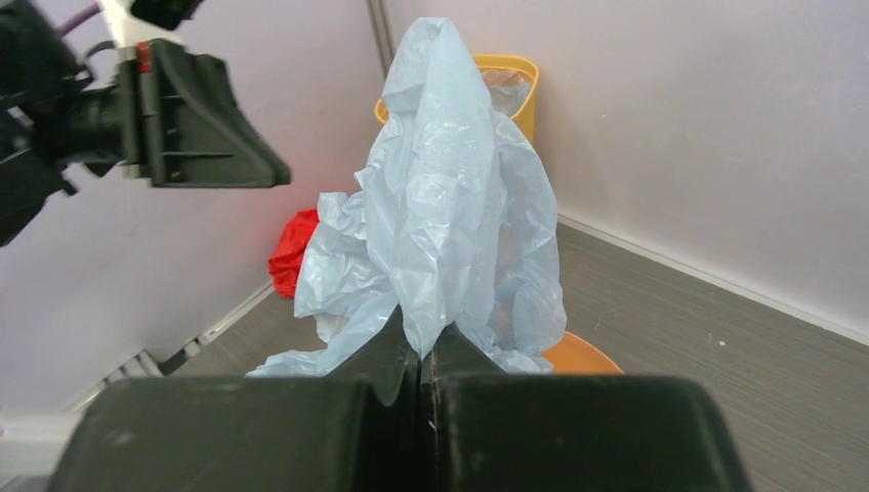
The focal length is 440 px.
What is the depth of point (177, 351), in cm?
85.7
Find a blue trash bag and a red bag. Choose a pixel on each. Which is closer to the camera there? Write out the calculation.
Blue trash bag: pixel (436, 245), depth ≈ 10.5 cm
Red bag: pixel (285, 261), depth ≈ 85.5 cm
Comparison: 10.5 < 85.5
Closer: blue trash bag
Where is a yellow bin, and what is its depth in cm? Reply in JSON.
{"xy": [502, 62], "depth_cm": 77.6}
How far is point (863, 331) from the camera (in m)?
0.639
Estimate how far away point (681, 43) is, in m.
0.582
